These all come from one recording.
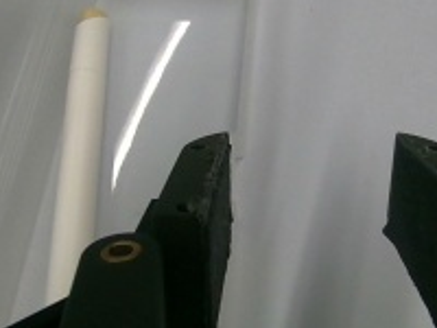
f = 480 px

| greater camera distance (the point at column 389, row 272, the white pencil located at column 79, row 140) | The white pencil located at column 79, row 140 |
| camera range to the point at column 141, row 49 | 190 millimetres |
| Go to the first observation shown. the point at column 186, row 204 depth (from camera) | 77 millimetres |
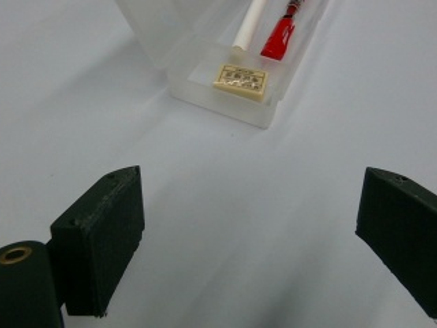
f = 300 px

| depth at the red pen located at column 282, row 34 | 224 millimetres |
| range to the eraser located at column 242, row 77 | 196 millimetres |
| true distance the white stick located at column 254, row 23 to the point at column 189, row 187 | 150 millimetres |
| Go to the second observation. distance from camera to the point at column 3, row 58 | 226 millimetres |
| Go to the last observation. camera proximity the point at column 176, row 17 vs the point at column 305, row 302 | The point at column 305, row 302 |
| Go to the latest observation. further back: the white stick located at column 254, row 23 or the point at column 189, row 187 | The white stick located at column 254, row 23 |
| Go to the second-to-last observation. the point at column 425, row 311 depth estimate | 138 millimetres |
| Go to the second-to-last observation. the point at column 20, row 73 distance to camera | 178 millimetres |
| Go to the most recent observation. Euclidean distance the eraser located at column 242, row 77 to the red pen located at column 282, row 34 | 59 millimetres |
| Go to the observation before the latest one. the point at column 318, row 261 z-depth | 149 millimetres |
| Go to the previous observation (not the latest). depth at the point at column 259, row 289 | 149 millimetres |
